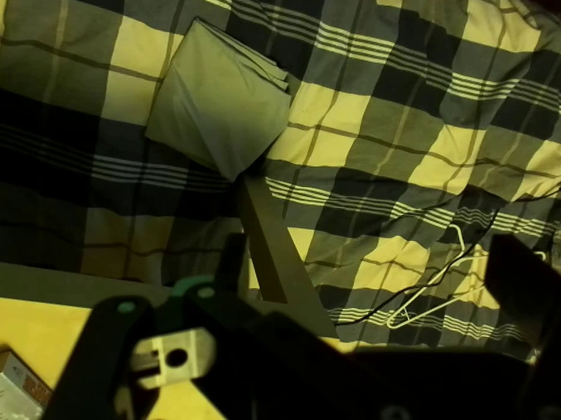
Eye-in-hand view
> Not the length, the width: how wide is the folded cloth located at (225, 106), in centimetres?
Around 20 centimetres, I'd say.
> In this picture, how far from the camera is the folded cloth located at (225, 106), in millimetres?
Close to 714 millimetres.
